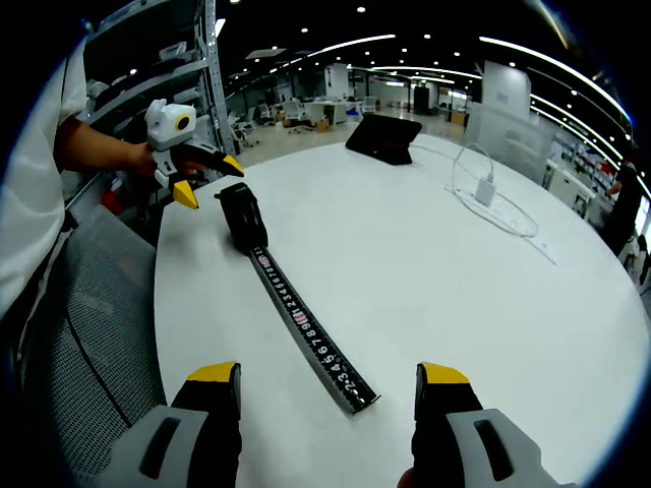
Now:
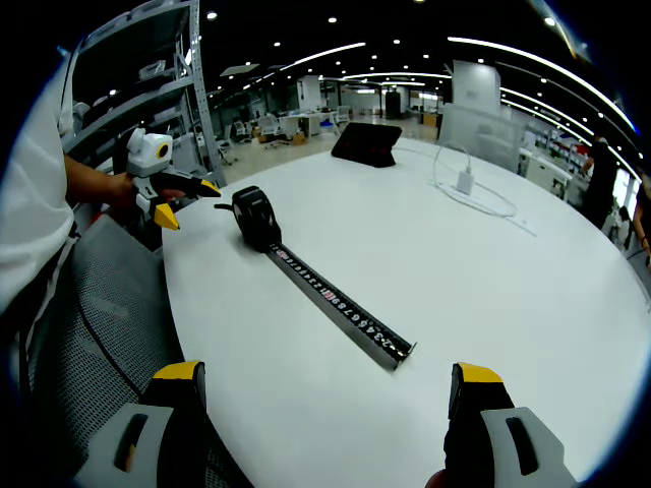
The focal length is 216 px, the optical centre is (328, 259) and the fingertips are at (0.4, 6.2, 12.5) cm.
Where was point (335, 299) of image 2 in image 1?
[305, 324]
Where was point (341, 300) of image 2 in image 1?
[312, 326]
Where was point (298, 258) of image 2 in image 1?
[279, 268]
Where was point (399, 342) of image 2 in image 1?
[364, 388]
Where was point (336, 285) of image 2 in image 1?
[309, 307]
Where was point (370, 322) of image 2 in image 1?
[337, 359]
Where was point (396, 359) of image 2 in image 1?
[355, 407]
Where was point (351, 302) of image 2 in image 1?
[322, 331]
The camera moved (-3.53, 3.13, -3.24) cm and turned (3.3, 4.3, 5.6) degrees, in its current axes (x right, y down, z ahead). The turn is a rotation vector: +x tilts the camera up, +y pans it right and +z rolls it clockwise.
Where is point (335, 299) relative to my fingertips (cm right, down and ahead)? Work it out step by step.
Same point in image 1: (305, 324)
Lens distortion: small
Corrected for the turn = (305, 324) rotated by (-3.3, -4.3, -5.6) degrees = (295, 341)
Parallax in y = 341 - 299 = 42 px
Pixels from centre = 341 - 259 = 82 px
Depth = (focal length * move down - pixels from centre * move ahead) / parallax = (216 * 3.13 - 82 * (-3.24)) / 42 = (676.08 - (-265.68)) / 42 = 941.76 / 42 = 22.4 cm
Right of the camera = (x - centre x) * depth / focal length = (335 - 328) * 22.4 / 216 = 0.7 cm
Down from the camera = (y - centre y) * depth / focal length = (299 - 259) * 22.4 / 216 = 4.1 cm
Offset = (right, down, depth) - fingertips = (0.7, 4.1, 22.4) - (0.4, 6.2, 12.5) = (0.3, -2.1, 9.9) cm
Would closing now pinch that exact spot? no
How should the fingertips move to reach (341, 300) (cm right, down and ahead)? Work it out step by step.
Same point in image 1: (312, 326)
Lens distortion: small
Corrected for the turn = (312, 326) rotated by (-3.3, -4.3, -5.6) degrees = (303, 343)
Parallax in y = 343 - 300 = 43 px
Pixels from centre = 343 - 259 = 84 px
Depth = (focal length * move down - pixels from centre * move ahead) / parallax = (216 * 3.13 - 84 * (-3.24)) / 43 = (676.08 - (-272.16)) / 43 = 948.24 / 43 = 22.1 cm
Right of the camera = (x - centre x) * depth / focal length = (341 - 328) * 22.1 / 216 = 1.3 cm
Down from the camera = (y - centre y) * depth / focal length = (300 - 259) * 22.1 / 216 = 4.2 cm
Offset = (right, down, depth) - fingertips = (1.3, 4.2, 22.1) - (0.4, 6.2, 12.5) = (0.9, -2.0, 9.6) cm
Would closing now pinch that exact spot? no
